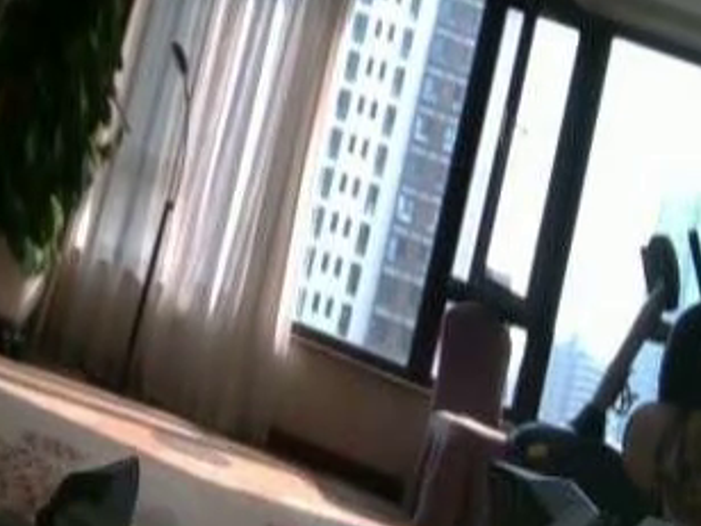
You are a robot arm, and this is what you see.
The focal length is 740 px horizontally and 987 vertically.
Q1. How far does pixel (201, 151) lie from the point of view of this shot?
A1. 4.00 m.

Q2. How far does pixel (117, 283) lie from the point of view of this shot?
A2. 3.92 m.

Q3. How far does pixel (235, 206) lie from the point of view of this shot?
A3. 3.96 m.

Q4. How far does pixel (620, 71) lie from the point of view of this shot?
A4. 4.33 m.

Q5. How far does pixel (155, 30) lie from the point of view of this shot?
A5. 4.07 m.

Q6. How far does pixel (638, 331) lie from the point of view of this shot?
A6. 3.21 m.

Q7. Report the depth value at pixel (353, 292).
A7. 4.18 m.

